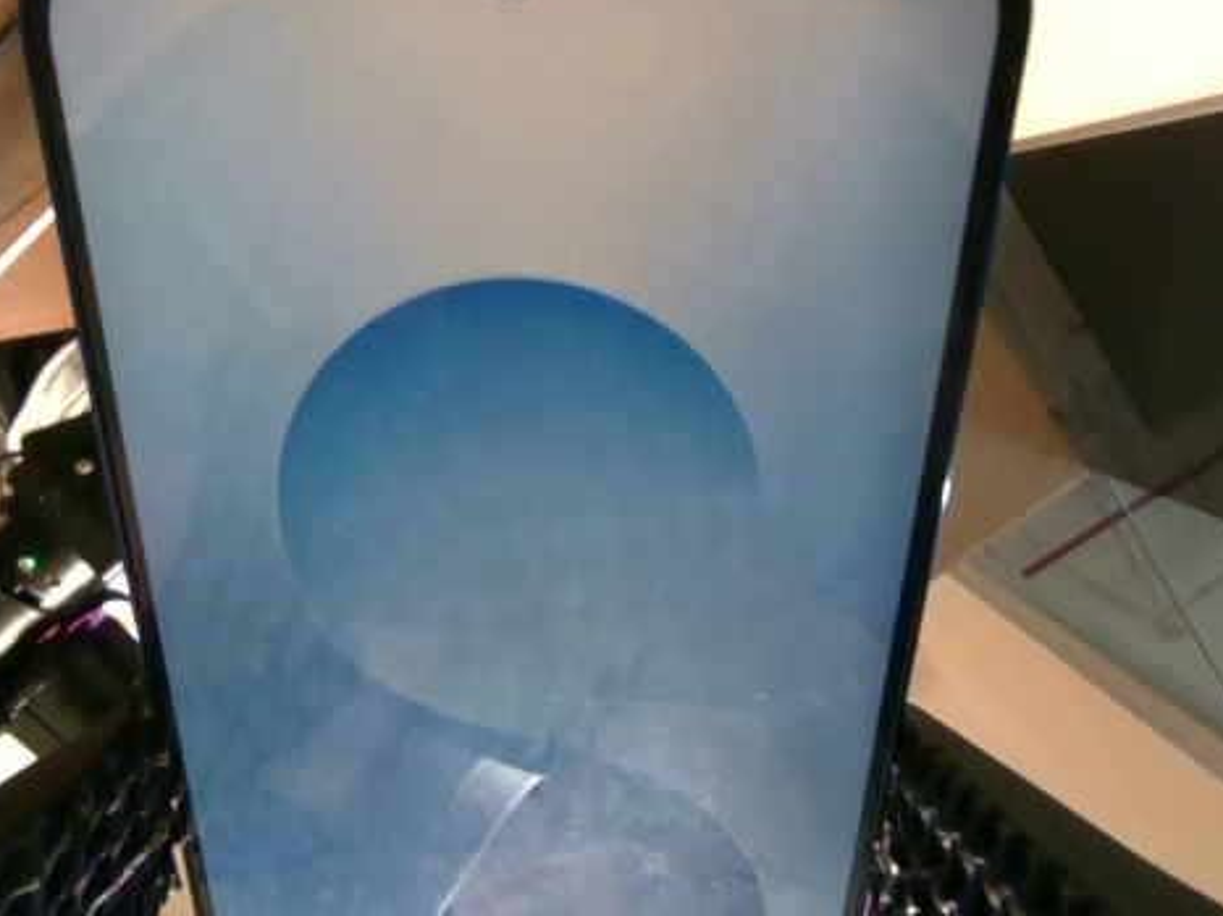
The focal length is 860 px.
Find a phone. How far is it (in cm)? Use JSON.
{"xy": [526, 232], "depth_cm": 7.2}
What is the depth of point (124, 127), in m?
0.070
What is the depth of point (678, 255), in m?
0.072
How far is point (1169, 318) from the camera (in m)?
0.794
